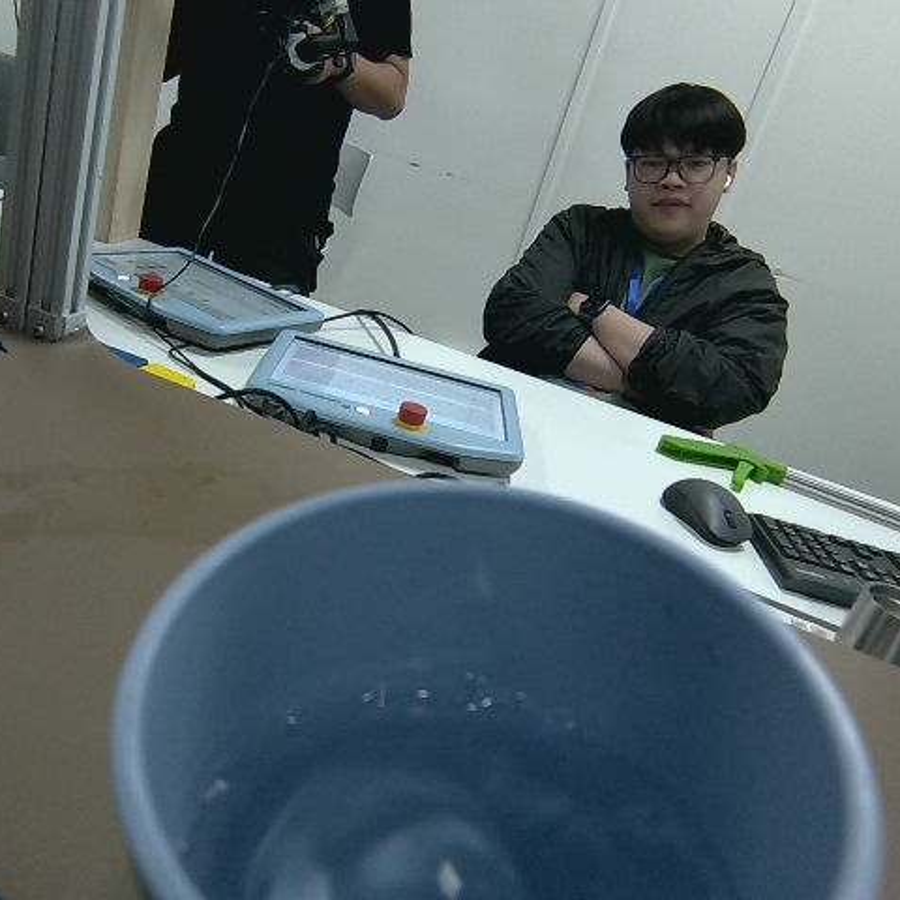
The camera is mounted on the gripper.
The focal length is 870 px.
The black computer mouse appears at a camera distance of 90.9 centimeters.
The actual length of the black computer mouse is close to 9.0 centimeters.
